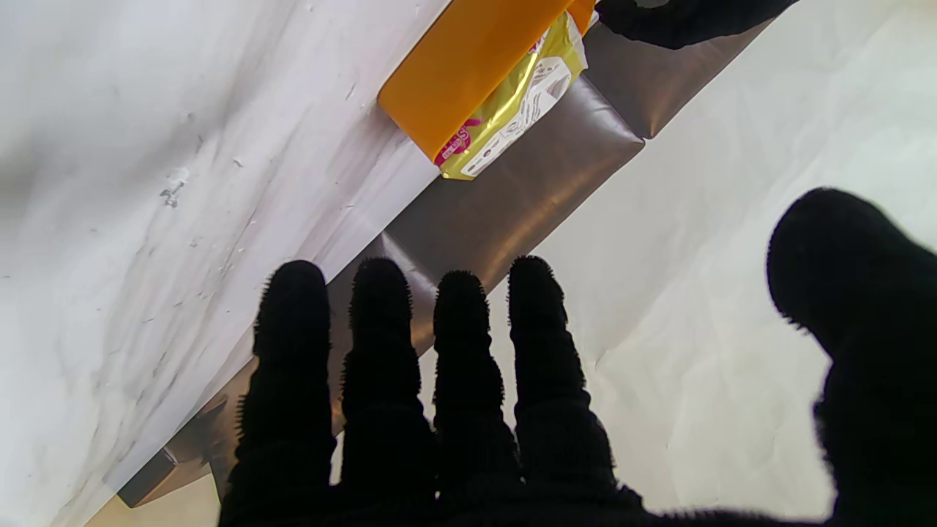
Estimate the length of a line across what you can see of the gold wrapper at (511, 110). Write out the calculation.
Actual size ~ 13.5 cm
Endpoints: (452, 178), (579, 34)
Apparent size = sqrt((579 - 452)**2 + (178 - 34)**2) = 192 px
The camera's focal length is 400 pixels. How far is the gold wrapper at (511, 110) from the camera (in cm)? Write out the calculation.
Distance = focal length * actual size / apparent size = 400 * 13.5 / 192 = 28.1 cm
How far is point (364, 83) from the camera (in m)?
0.258
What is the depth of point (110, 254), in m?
0.197
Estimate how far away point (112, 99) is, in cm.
13.9
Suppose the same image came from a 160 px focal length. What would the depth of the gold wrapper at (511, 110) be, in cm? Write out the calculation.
Distance = focal length * actual size / apparent size = 160 * 13.5 / 192 = 11.2 cm
